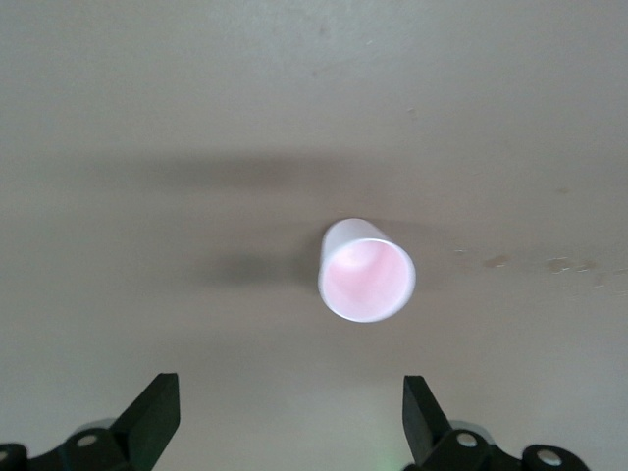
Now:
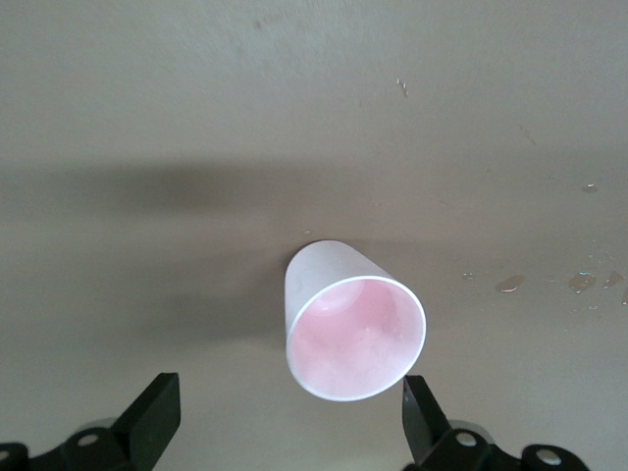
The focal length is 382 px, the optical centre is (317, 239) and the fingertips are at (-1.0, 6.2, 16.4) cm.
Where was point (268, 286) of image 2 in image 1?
[307, 250]
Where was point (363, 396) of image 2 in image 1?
[370, 320]
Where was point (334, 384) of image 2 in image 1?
[352, 311]
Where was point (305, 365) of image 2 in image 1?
[333, 297]
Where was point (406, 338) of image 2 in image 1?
[402, 285]
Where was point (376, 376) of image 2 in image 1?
[380, 309]
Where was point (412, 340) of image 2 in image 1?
[405, 286]
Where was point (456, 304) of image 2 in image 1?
[452, 274]
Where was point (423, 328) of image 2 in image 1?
[414, 279]
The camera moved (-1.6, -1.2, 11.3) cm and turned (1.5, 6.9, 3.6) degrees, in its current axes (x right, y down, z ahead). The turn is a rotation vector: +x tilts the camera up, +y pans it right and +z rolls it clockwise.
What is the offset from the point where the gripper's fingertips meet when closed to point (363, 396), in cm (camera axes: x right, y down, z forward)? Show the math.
Match in image 1: (370, 320)
Lens distortion: small
Without the rotation = (370, 320) rotated by (-1.5, -6.9, -3.6) degrees = (329, 328)
Parallax in y = 328 − 396 = -68 px
Pixels from centre = 328 − 239 = 89 px
Depth = (focal length × move down − pixels from centre × move ahead) / parallax = (382 × (-1.2) − 89 × 11.3) / (-68) = (-458.4 − 1005.7) / (-68) = -1464.1 / (-68) = 21.5 cm
Right of the camera = (x − centre x) × depth / focal length = (363 − 317) × 21.5 / 382 = 2.6 cm
Down from the camera = (y − centre y) × depth / focal length = (396 − 239) × 21.5 / 382 = 8.8 cm
From the fingertips = (right, down, depth) − fingertips = (2.6, 8.8, 21.5) − (-1.0, 6.2, 16.4) = (3.6, 2.6, 5.1) cm
Is that point where the fingertips would close? no
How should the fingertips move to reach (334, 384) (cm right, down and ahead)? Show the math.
Match in image 1: (352, 311)
Lens distortion: small
Without the rotation = (352, 311) rotated by (-1.5, -6.9, -3.6) degrees = (311, 320)
Parallax in y = 320 − 384 = -64 px
Pixels from centre = 320 − 239 = 81 px
Depth = (focal length × move down − pixels from centre × move ahead) / parallax = (382 × (-1.2) − 81 × 11.3) / (-64) = (-458.4 − 915.3) / (-64) = -1373.7 / (-64) = 21.5 cm
Right of the camera = (x − centre x) × depth / focal length = (334 − 317) × 21.5 / 382 = 1.0 cm
Down from the camera = (y − centre y) × depth / focal length = (384 − 239) × 21.5 / 382 = 8.2 cm
From the fingertips = (right, down, depth) − fingertips = (1.0, 8.2, 21.5) − (-1.0, 6.2, 16.4) = (2.0, 2.0, 5.1) cm
Is that point where the fingertips would close? no
